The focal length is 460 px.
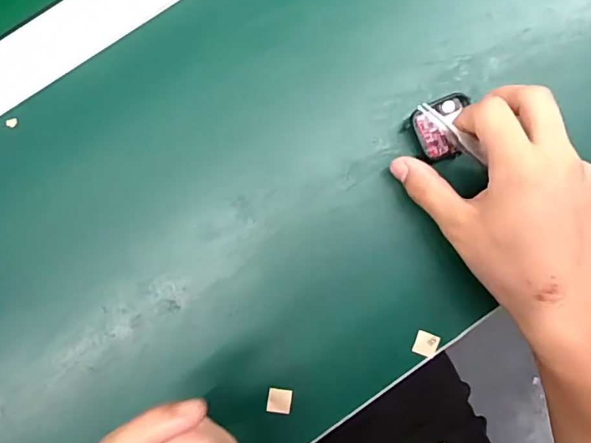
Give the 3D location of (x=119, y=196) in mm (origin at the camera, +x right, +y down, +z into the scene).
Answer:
(-122, -17, 320)

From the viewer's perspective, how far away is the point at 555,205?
0.258 metres

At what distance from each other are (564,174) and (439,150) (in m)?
0.080

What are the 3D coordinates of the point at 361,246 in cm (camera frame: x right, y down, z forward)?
(4.6, 1.7, 32.2)

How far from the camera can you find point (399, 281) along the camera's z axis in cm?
32.1

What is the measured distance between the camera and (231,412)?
0.305 m

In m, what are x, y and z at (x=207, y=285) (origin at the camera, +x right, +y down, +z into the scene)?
(-0.060, 0.043, 0.312)

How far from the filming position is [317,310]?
1.042 ft

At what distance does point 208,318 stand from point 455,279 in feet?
0.561

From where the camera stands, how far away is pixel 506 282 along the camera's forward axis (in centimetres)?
27.2

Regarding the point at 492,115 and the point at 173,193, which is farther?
the point at 173,193

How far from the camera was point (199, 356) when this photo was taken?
30.8cm

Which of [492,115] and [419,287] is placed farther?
[419,287]

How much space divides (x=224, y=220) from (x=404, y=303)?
0.449 ft

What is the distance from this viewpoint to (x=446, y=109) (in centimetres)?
31.5

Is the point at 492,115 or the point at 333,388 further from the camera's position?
the point at 333,388

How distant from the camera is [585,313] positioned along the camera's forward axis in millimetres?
267

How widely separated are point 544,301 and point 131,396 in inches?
10.29

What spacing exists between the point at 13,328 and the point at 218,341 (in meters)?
0.136

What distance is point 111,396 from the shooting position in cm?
30.1

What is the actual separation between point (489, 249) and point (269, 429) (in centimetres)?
18.2
